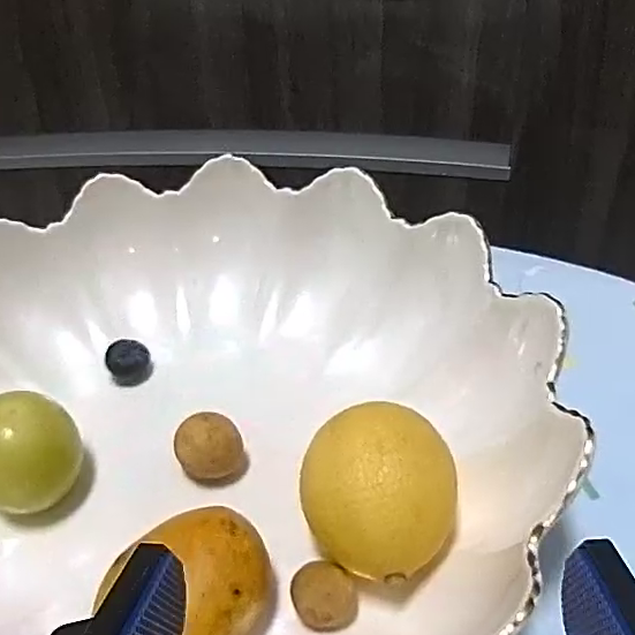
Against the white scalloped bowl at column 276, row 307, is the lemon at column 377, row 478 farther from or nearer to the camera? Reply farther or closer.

Closer

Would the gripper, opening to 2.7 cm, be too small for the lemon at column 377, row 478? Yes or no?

Yes

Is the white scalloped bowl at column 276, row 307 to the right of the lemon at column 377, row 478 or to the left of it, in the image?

Left

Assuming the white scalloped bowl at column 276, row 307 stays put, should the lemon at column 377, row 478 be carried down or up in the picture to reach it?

Up

